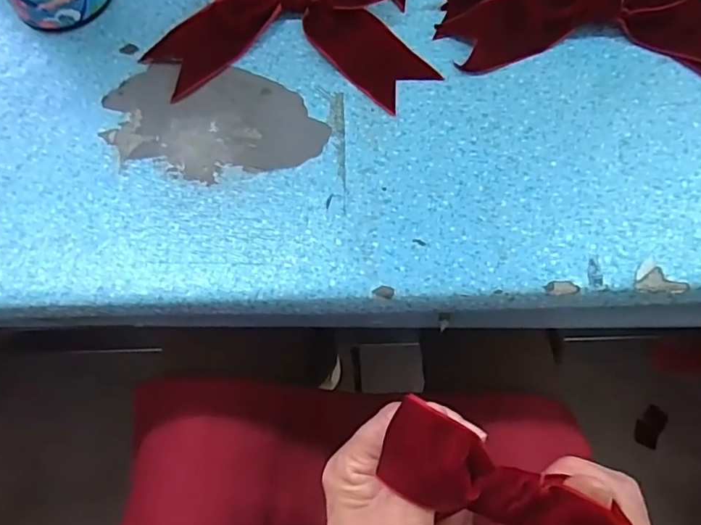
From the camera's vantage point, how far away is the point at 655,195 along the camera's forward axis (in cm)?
27.1

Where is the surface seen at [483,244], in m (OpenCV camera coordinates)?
(0.066, -0.009, 0.265)

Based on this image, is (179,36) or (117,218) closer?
(117,218)

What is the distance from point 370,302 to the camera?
26.1cm

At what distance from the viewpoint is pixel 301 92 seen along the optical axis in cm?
29.7

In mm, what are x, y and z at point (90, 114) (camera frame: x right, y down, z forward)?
(-148, -85, 296)

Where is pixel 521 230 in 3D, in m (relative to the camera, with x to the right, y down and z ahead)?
(0.085, -0.016, 0.267)

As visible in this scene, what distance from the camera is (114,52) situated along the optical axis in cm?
31.0

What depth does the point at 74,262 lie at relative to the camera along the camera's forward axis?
0.869 ft

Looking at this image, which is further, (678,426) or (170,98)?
(678,426)

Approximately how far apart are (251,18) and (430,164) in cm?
14.2

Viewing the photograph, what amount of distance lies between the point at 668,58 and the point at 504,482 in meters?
0.246

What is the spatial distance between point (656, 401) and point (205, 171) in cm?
91.7

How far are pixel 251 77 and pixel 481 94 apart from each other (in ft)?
0.430

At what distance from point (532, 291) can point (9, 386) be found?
39.52 inches

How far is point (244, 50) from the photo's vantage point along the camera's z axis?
0.309 m

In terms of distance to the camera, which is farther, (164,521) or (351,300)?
(164,521)

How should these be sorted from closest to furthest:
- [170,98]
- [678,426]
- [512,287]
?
[512,287]
[170,98]
[678,426]

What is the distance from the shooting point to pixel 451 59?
303mm

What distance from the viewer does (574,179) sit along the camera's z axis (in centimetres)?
27.5

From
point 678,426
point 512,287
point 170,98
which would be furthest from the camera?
point 678,426

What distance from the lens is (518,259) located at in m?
0.262

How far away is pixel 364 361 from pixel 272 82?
0.714 metres
